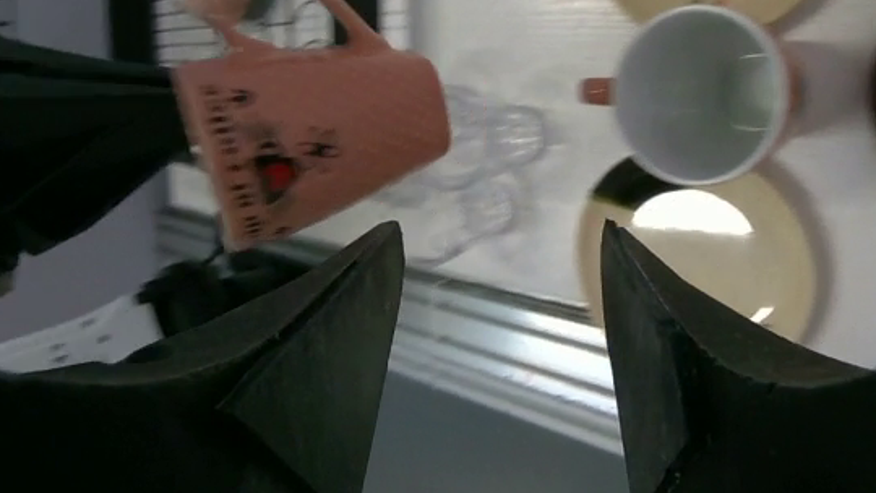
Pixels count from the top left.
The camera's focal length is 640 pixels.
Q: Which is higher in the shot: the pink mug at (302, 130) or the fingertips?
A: The pink mug at (302, 130) is higher in the shot.
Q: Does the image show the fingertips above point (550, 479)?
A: Yes.
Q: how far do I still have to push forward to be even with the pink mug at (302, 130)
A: The fingertips would draw even with the pink mug at (302, 130) after a forward move of 65 mm.
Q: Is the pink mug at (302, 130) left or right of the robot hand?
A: From the hand's current position, the pink mug at (302, 130) is to the left.
